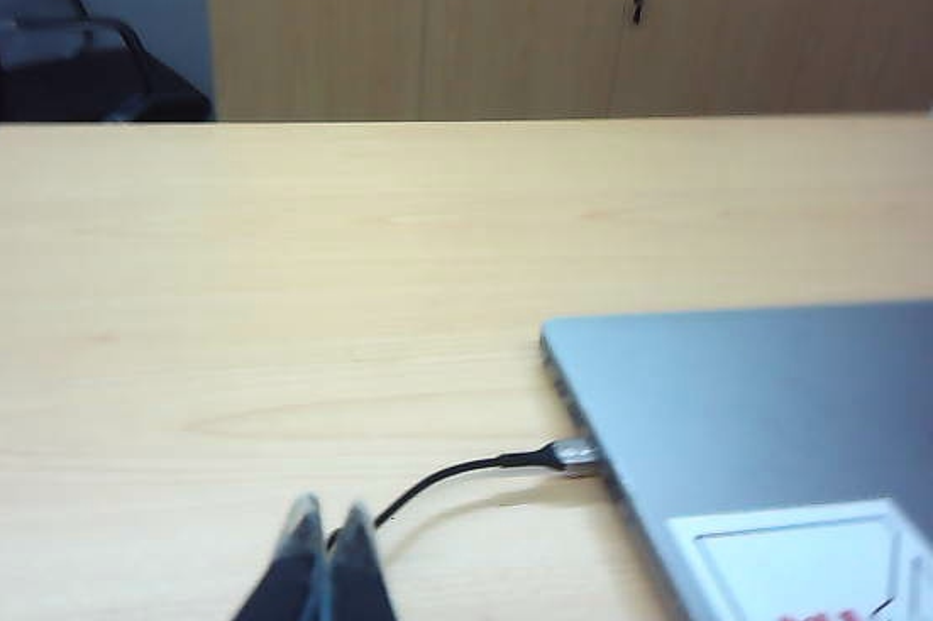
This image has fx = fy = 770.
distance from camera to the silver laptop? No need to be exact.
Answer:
~13 inches
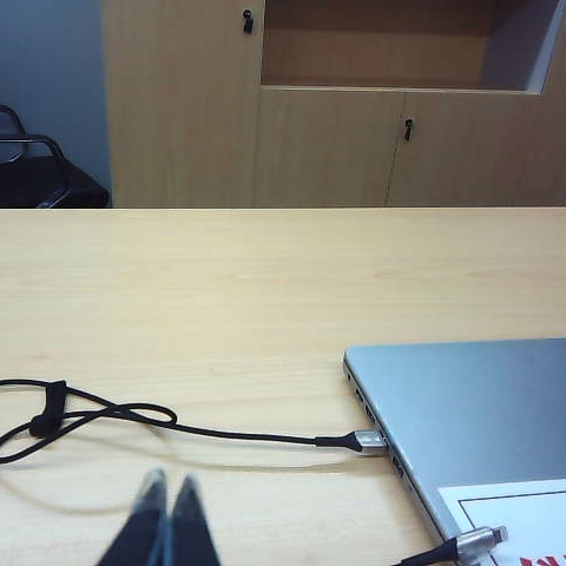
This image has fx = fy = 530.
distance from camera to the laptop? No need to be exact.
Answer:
~13 inches
